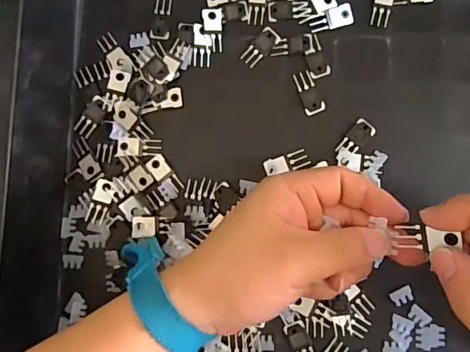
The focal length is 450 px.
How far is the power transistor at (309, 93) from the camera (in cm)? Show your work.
Endpoints: (301, 71), (316, 114)
True span ≈ 3.7 cm
Span in pixels = √((316 − 301)² + (114 − 71)²) = 46 px
Depth = focal length × true span ÷ span in pixels = 450 × 3.7 ÷ 46 = 36.2 cm
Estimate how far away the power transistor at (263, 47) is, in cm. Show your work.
Endpoints: (276, 32), (244, 63)
True span ≈ 3.6 cm
Span in pixels = √((276 − 244)² + (63 − 32)²) = 45 px
Depth = focal length × true span ÷ span in pixels = 450 × 3.6 ÷ 45 = 36.0 cm
